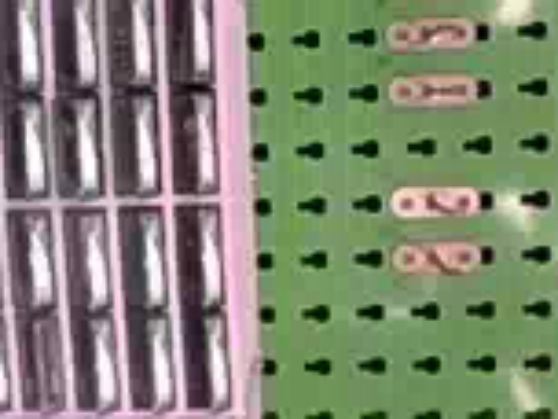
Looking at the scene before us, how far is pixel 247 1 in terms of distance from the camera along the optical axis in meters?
0.699

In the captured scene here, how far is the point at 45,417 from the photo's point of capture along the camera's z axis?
0.604m

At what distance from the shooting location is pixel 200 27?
55.1 centimetres

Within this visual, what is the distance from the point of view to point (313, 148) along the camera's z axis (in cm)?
72.3

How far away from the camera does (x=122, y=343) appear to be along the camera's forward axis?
592mm

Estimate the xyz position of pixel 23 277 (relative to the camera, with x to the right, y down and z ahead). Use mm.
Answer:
(-189, 49, 591)

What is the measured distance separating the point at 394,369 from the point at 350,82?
0.865 ft

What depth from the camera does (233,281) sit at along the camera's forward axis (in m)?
0.582

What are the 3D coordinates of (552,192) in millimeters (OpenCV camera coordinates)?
(242, -16, 703)

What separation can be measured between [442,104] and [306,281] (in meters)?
0.200

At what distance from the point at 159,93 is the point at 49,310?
0.595 ft

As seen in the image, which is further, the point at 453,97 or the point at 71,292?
the point at 453,97

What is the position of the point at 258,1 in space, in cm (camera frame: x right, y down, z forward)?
(-1.8, -18.6, 69.9)

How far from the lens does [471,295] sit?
0.721 metres

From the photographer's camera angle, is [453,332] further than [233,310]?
Yes

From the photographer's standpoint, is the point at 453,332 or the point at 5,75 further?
the point at 453,332

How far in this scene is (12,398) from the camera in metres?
0.604

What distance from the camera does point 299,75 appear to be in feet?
2.314

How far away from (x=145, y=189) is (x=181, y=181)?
2.7 centimetres

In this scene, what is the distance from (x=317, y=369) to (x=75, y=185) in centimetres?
30.3

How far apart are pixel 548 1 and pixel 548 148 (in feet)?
0.423
